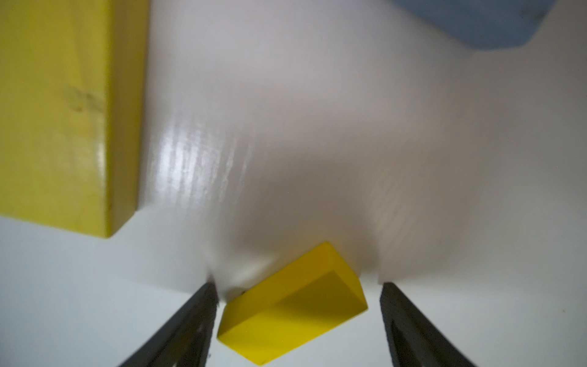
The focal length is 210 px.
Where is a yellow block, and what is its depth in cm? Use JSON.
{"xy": [310, 296], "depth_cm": 8.1}
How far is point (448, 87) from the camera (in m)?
0.07
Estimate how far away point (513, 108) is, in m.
0.08
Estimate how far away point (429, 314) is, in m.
0.12
